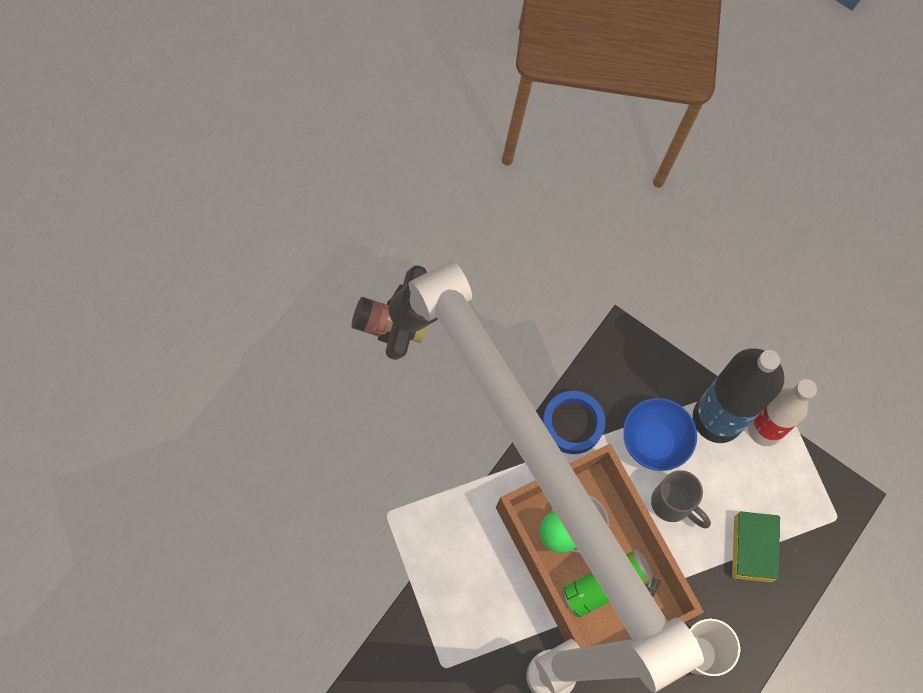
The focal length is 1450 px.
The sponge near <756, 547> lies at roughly 2.3 m from the camera.
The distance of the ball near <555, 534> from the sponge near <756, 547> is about 0.3 m.
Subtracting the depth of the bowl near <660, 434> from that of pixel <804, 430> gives 1.0 m.
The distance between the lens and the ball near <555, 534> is 2.3 m.
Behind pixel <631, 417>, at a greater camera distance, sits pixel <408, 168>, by 1.2 m.
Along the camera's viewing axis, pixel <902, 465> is 3.4 m out.
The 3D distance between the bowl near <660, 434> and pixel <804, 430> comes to 1.1 m.
